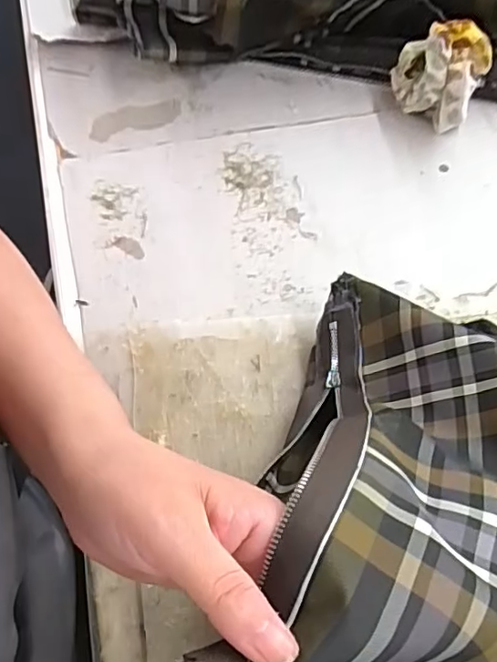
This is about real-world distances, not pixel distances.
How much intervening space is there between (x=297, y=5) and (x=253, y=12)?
34 mm

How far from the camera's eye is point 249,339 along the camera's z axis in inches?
15.71

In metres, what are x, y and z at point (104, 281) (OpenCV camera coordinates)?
(-0.108, -0.026, 0.425)

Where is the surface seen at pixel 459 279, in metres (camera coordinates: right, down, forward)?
(0.149, -0.024, 0.438)

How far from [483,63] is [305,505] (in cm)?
42.5

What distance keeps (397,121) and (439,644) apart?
44.6cm

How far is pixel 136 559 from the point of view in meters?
0.176

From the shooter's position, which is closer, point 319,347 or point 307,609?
point 307,609

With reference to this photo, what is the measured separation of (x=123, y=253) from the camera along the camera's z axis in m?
0.440

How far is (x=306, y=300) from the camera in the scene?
0.427 meters

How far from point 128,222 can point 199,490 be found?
0.305 meters

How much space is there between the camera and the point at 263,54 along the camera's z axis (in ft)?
1.829

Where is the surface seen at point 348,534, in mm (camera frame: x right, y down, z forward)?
(35, 73, 183)

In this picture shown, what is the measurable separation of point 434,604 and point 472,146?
42.4 centimetres

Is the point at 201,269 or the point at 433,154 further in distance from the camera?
the point at 433,154

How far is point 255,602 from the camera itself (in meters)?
0.161

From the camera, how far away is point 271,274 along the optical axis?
1.433 feet

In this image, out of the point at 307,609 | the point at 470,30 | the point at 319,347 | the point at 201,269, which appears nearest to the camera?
the point at 307,609

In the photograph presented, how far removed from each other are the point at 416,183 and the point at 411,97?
69mm

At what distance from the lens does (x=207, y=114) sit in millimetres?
520

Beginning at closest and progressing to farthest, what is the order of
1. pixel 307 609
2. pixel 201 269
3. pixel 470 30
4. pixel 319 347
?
pixel 307 609 < pixel 319 347 < pixel 201 269 < pixel 470 30

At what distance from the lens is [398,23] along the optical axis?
54.5 cm
